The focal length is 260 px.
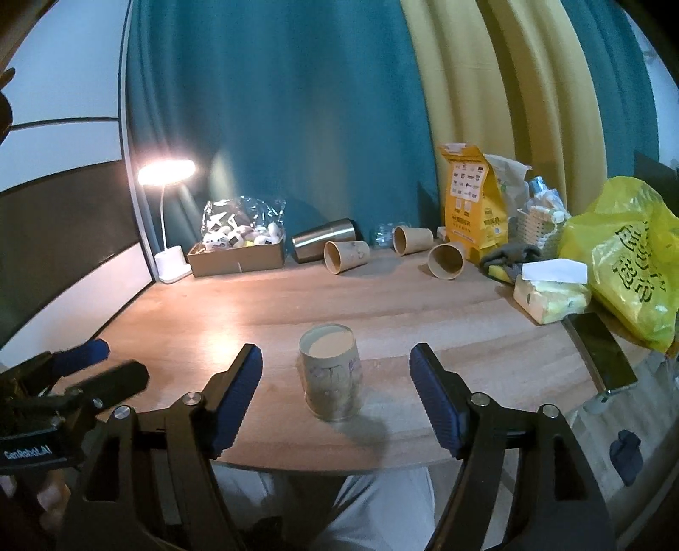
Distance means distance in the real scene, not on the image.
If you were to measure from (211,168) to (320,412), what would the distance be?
0.65 metres

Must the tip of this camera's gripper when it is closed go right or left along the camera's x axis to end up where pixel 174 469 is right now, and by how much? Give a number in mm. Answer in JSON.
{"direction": "left", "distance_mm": 42}

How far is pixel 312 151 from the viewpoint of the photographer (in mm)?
613

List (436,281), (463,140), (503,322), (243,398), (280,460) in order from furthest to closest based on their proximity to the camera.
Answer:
(463,140)
(436,281)
(503,322)
(280,460)
(243,398)

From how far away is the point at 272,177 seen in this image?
2.097 feet

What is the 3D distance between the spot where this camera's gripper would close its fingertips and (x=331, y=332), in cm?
12.6

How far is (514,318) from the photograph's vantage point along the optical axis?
0.33 meters

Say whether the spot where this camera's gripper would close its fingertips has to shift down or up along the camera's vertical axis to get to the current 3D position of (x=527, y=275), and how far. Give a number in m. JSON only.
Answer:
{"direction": "up", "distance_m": 0.040}

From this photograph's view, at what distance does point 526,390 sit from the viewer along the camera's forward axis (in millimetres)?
217

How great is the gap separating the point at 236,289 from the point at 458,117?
710 millimetres

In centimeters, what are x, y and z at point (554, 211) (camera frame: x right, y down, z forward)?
(41.5, -12.6, 35.1)

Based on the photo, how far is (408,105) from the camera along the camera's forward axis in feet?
1.83

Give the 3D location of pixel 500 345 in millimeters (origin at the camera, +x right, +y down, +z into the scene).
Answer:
(223, 92, 294)

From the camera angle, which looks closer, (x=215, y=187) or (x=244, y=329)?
(x=244, y=329)

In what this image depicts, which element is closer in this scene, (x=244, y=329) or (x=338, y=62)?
(x=244, y=329)

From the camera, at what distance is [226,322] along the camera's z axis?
16.83 inches

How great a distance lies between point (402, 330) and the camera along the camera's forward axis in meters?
0.36

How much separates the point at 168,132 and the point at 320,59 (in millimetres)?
447

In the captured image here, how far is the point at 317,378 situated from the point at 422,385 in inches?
5.69

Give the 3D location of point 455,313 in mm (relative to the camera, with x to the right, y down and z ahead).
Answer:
(189, 56, 378)

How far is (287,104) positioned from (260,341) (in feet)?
1.85

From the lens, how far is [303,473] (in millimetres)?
189

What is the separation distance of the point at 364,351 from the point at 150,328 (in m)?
0.41

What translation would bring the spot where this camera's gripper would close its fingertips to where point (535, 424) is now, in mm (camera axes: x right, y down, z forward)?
(67, 13, -71)

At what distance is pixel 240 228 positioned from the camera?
62.8 cm

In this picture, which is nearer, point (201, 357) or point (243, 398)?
point (243, 398)

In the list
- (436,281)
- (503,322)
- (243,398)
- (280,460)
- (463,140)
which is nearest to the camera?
(243,398)
